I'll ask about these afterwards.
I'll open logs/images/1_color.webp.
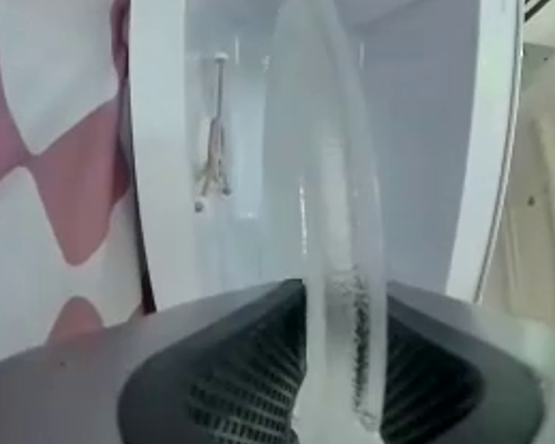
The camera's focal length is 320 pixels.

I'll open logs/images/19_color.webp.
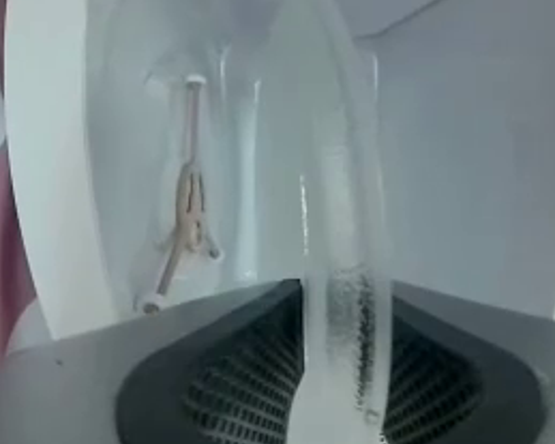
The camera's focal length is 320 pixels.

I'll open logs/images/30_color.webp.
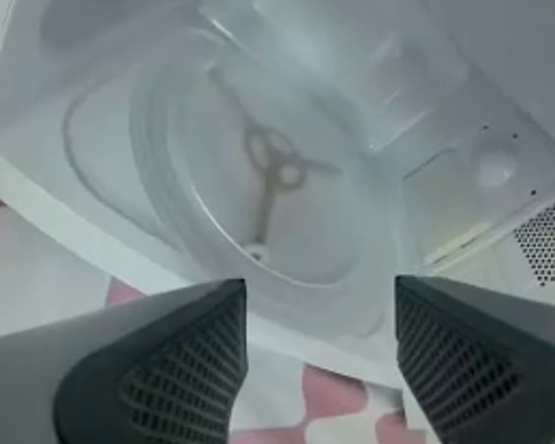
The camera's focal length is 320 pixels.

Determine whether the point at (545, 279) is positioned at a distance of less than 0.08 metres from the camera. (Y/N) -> N
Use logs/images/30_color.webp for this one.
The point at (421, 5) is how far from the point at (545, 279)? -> Somewhere around 0.272 metres.
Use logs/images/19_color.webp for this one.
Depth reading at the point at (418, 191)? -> Its depth is about 0.284 metres.
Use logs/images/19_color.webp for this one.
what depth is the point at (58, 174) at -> Close to 0.093 metres.
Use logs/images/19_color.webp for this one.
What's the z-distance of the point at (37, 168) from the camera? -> 0.091 metres or so.
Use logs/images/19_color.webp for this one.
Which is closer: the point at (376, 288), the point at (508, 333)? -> That would be the point at (508, 333).
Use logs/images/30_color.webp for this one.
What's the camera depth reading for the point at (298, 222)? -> About 0.245 metres from the camera.
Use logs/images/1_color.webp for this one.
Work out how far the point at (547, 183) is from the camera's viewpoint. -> I'd say 4.510 metres.
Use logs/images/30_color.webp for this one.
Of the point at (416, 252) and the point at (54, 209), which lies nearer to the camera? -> The point at (54, 209) is in front.
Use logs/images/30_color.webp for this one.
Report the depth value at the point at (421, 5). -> Roughly 0.252 metres from the viewpoint.
